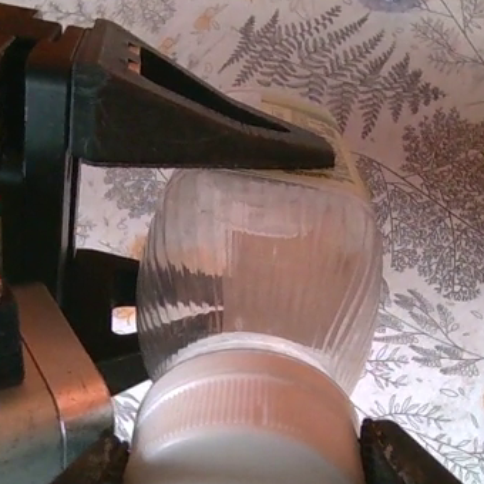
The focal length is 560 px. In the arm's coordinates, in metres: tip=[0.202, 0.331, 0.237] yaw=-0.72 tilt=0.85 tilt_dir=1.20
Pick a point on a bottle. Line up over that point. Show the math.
Bottle: pixel (261, 264)
Where the gripper would land: (242, 454)
Gap right in the picture ~ -0.002 m
Gap up in the picture ~ 0.040 m
Picture right, in the arm's axes = (cos(yaw), sin(yaw)) = (cos(-0.72), sin(-0.72)) = (0.752, -0.659)
Picture up, in the arm's axes = (-sin(yaw), cos(yaw)) = (0.659, 0.752)
Move = gap right * picture right + gap up * picture up = -0.002 * (0.752, -0.659) + 0.040 * (0.659, 0.752) = (0.025, 0.031) m
Target = tip + move = (0.202, 0.331) + (0.025, 0.031) = (0.227, 0.362) m
Length of the move = sqrt(0.025**2 + 0.031**2) = 0.040 m
Lined up to begin with (within 0.02 m)? 0.040 >= 0.02, so no
